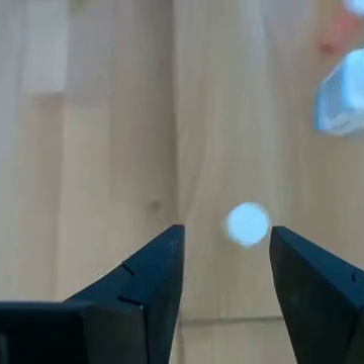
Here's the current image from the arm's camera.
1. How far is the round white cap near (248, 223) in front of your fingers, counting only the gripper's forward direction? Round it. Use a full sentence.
The fingertips would come level with the round white cap near (248, 223) after a forward move of 11cm.
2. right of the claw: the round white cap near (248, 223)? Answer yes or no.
Yes
